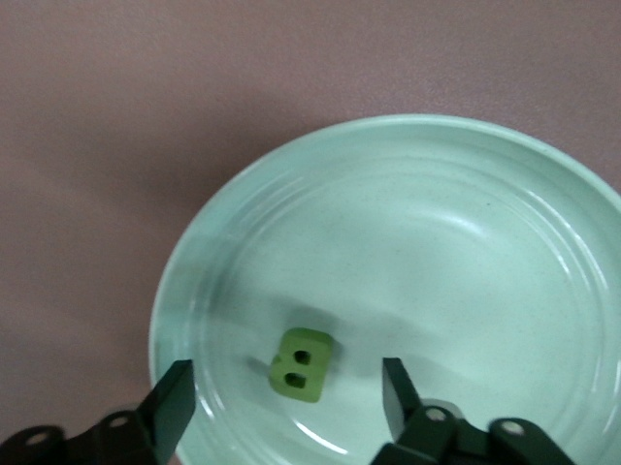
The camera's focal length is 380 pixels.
distance, fingertips to the green plate seen at (447, 244)	0.087 m
